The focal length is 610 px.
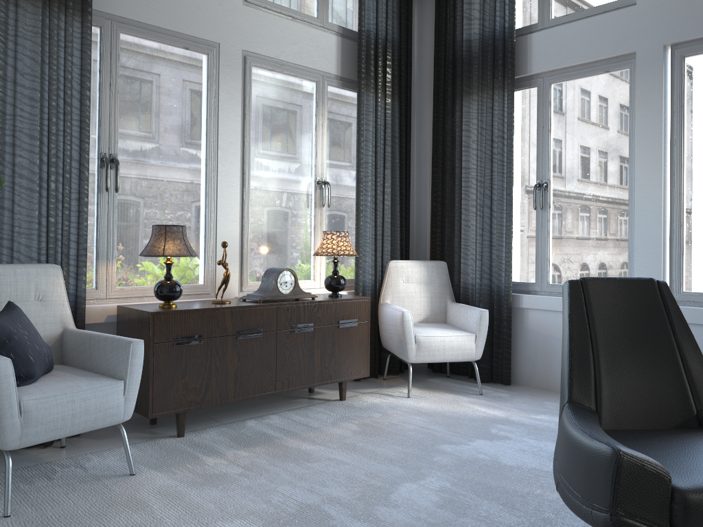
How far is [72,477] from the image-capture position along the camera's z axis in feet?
7.73

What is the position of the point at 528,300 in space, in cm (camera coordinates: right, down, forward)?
(117, 41, 402)

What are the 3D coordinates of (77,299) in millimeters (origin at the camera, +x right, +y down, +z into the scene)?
(-1286, 284, 2859)

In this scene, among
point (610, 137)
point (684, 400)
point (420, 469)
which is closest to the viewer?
point (684, 400)

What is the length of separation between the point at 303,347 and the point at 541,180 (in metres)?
1.95

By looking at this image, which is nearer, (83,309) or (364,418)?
(83,309)

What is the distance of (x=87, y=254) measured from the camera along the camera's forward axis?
9.99ft

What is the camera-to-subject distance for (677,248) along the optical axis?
3.42m

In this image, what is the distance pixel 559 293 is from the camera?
3937mm

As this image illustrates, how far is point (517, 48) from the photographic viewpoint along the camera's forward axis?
13.6ft

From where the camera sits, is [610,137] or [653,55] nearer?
[653,55]

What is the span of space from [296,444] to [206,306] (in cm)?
79

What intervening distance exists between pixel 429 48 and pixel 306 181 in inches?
62.4

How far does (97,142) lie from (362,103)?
1.78 metres

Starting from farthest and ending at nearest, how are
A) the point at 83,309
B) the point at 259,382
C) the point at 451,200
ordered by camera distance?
the point at 451,200 > the point at 259,382 > the point at 83,309

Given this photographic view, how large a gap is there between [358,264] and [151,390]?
175 centimetres

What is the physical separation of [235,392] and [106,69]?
1.76 m

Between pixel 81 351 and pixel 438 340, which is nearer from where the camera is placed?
pixel 81 351

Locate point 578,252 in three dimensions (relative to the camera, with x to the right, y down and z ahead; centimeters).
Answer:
(144, 9, 387)

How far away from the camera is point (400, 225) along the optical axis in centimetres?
442

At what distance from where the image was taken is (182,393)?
284cm

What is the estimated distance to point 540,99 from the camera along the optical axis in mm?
4049

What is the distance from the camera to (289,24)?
3887 millimetres
